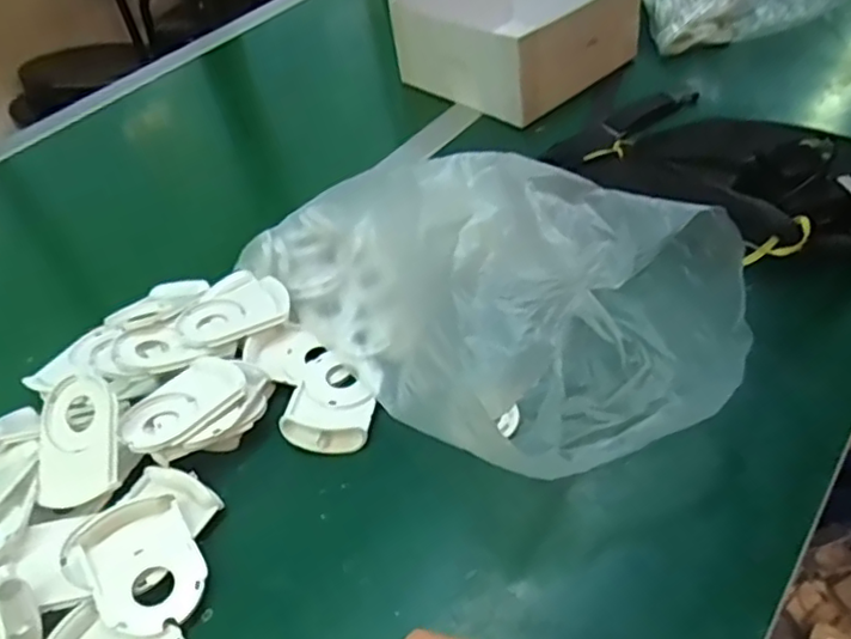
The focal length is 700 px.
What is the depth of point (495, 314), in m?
0.430
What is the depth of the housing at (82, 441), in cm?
45.3
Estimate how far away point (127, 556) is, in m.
0.398
